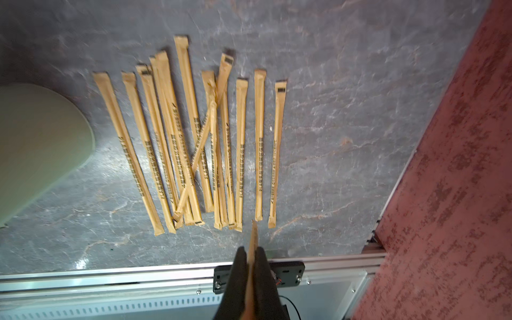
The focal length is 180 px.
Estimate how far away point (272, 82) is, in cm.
24.2
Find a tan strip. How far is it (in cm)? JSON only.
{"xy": [102, 79], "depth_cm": 20.9}
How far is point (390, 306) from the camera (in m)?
0.434
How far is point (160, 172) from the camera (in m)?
0.270
